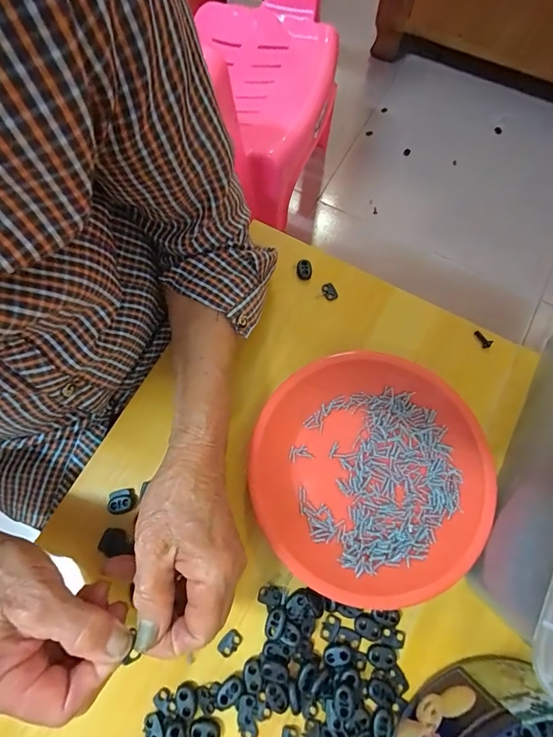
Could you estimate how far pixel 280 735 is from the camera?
296 millimetres

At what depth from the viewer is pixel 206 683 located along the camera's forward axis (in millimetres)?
305

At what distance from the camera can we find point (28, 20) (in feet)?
0.401

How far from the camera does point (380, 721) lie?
0.967 ft

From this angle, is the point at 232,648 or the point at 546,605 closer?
the point at 546,605

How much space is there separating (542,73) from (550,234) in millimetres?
467

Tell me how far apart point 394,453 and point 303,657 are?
17.2cm

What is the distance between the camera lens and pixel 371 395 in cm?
36.0

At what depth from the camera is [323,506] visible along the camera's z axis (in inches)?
13.20

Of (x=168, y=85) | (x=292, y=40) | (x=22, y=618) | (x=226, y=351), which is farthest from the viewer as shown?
(x=292, y=40)

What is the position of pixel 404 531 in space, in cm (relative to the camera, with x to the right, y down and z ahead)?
(10.5, 13.3, 32.8)

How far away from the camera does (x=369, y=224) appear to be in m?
1.023

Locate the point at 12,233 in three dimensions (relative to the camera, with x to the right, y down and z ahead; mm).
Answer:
(-118, -61, 171)

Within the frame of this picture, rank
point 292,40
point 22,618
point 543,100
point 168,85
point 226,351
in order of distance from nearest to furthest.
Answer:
point 168,85 → point 22,618 → point 226,351 → point 292,40 → point 543,100

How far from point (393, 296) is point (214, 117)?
9.15 inches

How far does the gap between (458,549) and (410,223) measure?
2.953ft

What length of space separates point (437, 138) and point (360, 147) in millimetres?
223

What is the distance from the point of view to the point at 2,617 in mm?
219

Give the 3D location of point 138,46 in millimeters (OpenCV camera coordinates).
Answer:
(-60, -140, 163)

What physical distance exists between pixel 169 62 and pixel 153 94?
17mm

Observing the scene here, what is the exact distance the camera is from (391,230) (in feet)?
3.427

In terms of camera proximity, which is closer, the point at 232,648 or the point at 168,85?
the point at 168,85

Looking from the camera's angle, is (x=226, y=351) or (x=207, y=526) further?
(x=226, y=351)
